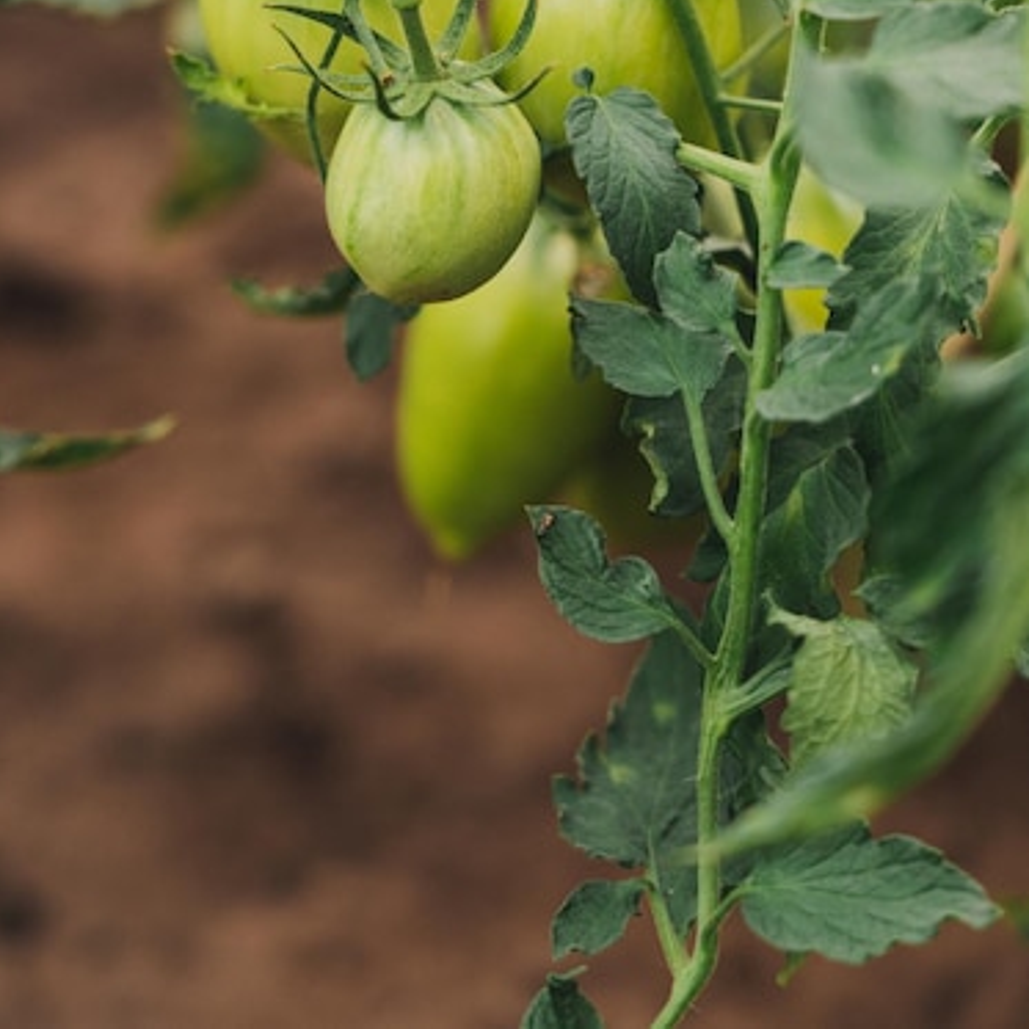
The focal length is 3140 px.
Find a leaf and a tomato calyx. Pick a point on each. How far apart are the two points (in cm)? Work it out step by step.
Leaf: pixel (644, 779), depth ≈ 62.7 cm
Tomato calyx: pixel (420, 53), depth ≈ 58.4 cm
Difference in the image plane ≈ 15.0 cm
Depth difference = 62.7 - 58.4 = 4.3 cm
Straight-line distance = √(difference in the image plane² + depth difference²) = √(15.0² + 4.3²) = 15.6 cm
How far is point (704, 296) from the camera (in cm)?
56.0
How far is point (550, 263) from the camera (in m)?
0.814
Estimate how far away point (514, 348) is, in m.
0.796
